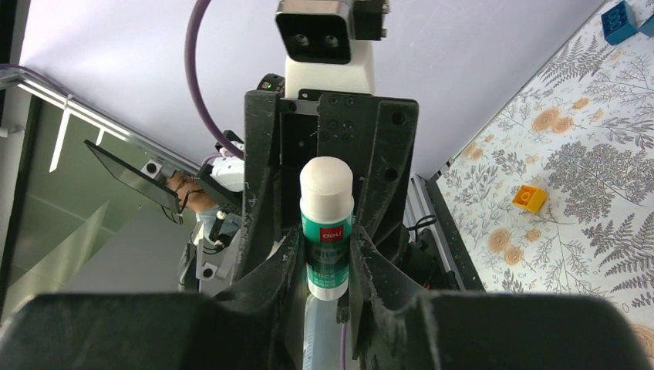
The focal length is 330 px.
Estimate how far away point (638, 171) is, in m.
0.379
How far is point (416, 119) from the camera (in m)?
0.187
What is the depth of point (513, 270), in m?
0.459
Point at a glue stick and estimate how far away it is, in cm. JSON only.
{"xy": [325, 175], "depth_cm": 10.8}
